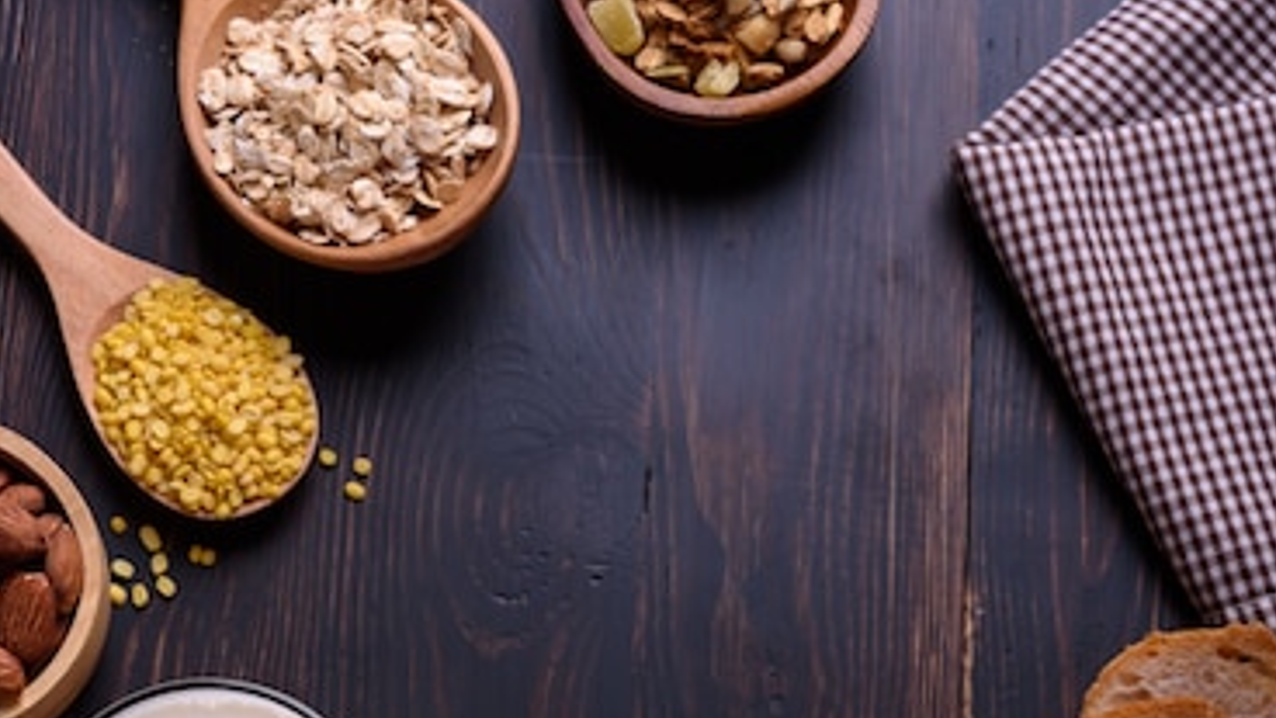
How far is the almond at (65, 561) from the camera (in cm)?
66.6
